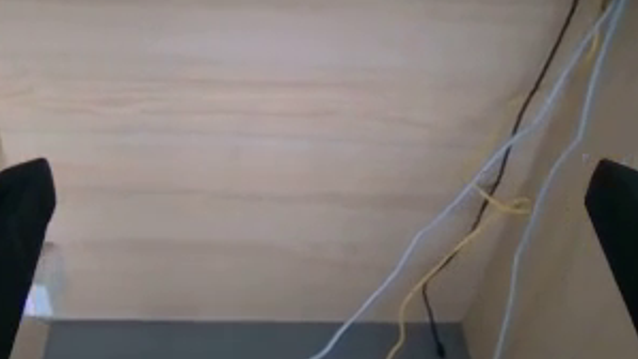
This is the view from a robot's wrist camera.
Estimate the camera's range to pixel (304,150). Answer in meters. It's roughly 0.995 meters from the lens.
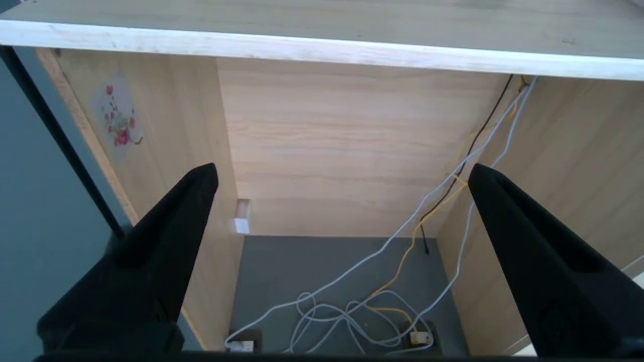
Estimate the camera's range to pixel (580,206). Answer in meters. It's roughly 0.670 meters from the lens.
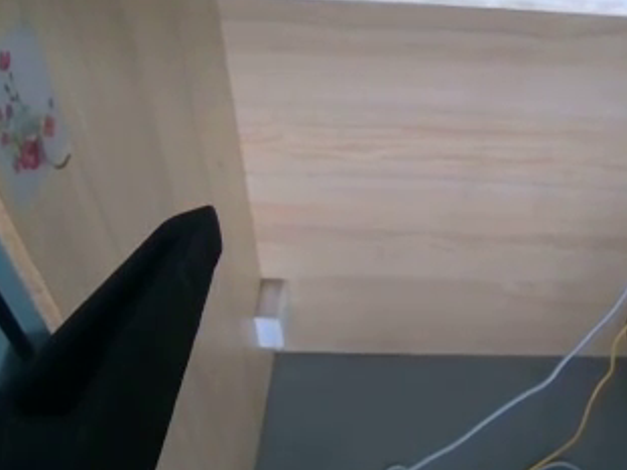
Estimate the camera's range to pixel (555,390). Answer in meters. It's roughly 1.182 meters from the lens.
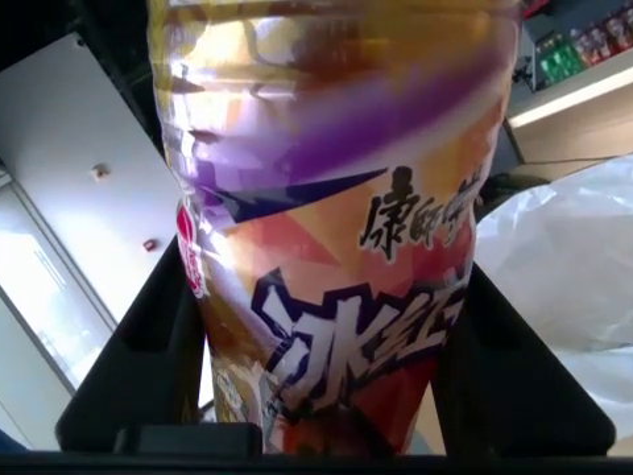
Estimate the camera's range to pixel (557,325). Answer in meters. It's roughly 0.500 meters from the lens.
